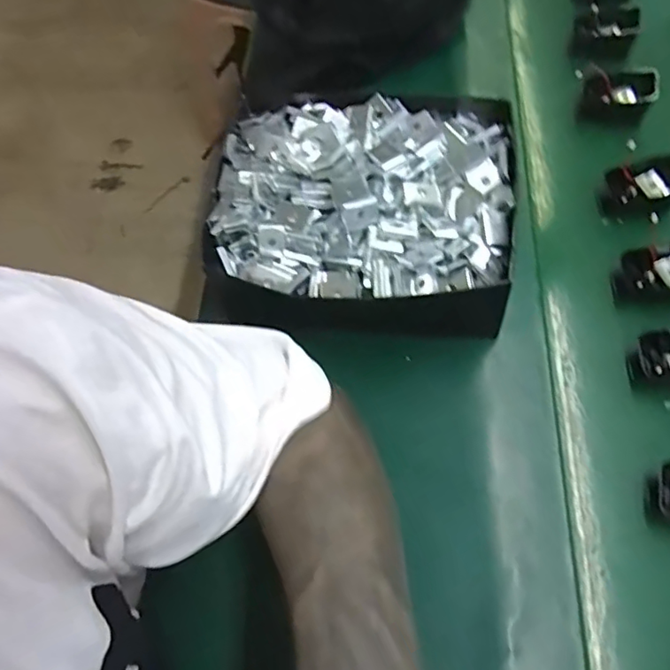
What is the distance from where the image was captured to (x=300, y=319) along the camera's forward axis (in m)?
0.425

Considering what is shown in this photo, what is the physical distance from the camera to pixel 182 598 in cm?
40.5

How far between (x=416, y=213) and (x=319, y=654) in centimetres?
30.3

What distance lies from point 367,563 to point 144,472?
11.2cm

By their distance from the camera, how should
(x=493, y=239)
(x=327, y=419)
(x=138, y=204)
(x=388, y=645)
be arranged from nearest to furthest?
(x=388, y=645), (x=327, y=419), (x=493, y=239), (x=138, y=204)

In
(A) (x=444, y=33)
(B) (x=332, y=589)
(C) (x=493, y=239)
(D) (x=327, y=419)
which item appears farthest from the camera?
(A) (x=444, y=33)

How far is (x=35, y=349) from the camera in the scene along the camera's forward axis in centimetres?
19.6

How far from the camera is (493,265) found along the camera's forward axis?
0.398 m

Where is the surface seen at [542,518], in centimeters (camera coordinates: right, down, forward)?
(15.1, 13.2, 38.1)

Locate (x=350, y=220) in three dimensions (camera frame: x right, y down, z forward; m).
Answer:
(0.013, -0.086, 0.417)

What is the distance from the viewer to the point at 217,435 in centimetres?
26.5

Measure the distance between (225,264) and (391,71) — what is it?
1.089ft

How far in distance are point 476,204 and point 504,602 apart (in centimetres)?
28.6

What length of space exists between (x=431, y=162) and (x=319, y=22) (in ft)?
0.780

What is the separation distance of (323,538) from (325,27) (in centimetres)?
51.1

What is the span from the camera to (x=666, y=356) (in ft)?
1.372

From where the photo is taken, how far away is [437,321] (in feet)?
1.397

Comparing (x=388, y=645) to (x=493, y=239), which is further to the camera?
(x=493, y=239)

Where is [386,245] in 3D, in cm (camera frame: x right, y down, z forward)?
(4.0, -6.8, 41.8)

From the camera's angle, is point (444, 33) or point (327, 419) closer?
point (327, 419)

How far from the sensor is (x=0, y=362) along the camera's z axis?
0.186 meters

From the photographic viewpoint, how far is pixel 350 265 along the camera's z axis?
1.362ft
